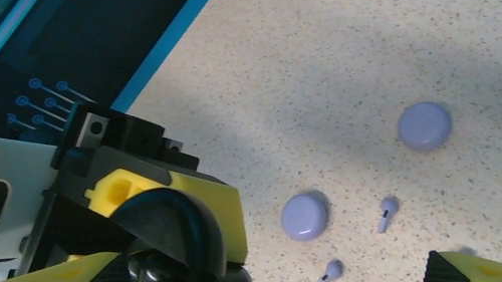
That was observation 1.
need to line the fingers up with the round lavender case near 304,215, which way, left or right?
right
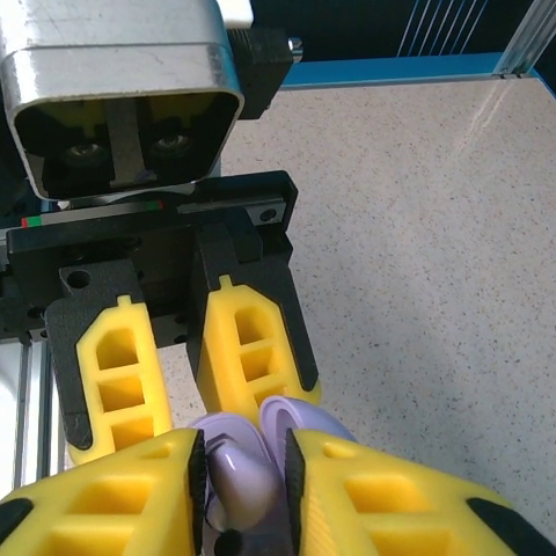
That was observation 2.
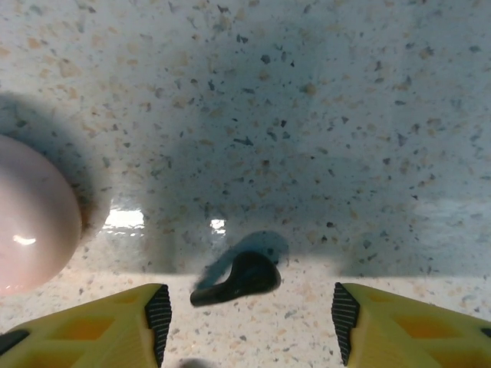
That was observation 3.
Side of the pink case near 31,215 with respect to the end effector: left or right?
left
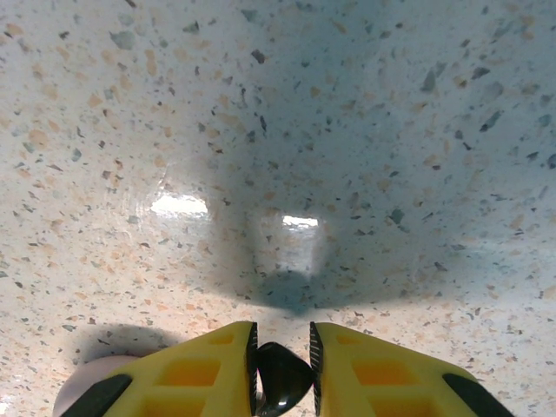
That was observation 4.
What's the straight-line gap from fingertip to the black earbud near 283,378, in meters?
0.010
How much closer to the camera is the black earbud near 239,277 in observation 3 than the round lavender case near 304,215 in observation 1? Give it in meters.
0.309
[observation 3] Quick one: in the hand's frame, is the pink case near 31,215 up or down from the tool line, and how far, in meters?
0.032 up
